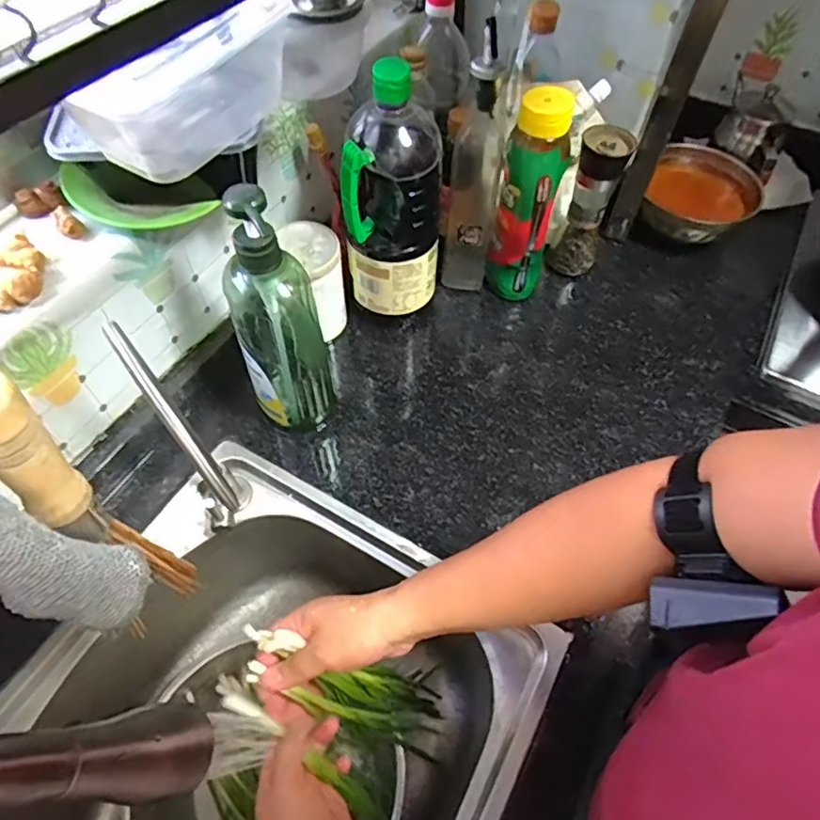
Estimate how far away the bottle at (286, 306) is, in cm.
53.2
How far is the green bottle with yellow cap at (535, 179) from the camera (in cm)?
66.5
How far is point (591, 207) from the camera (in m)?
0.690
